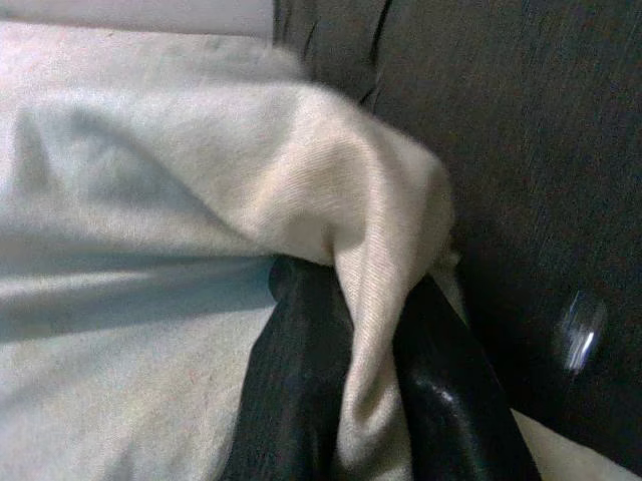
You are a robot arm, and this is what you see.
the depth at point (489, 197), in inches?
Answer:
6.5 in
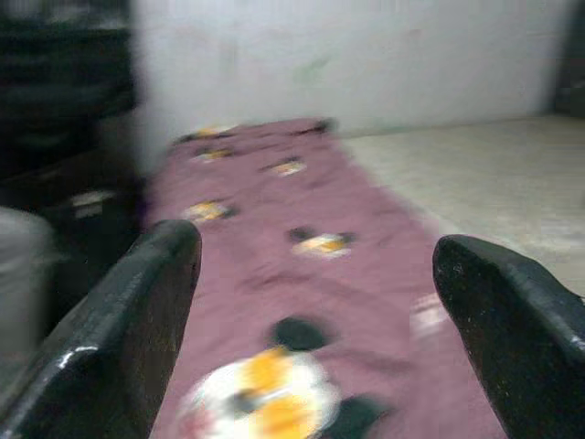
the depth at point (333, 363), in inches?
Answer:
20.5 in
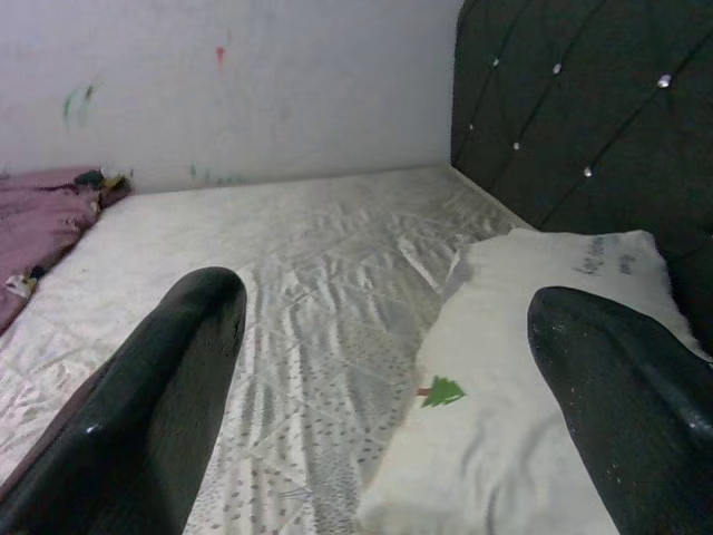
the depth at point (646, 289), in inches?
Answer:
22.0 in
